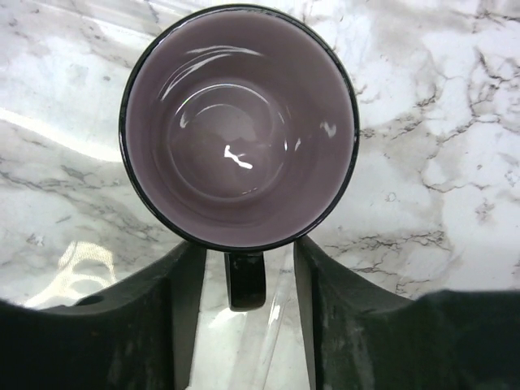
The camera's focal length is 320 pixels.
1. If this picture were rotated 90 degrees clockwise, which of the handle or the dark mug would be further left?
The handle.
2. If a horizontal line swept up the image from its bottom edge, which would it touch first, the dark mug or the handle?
The handle.
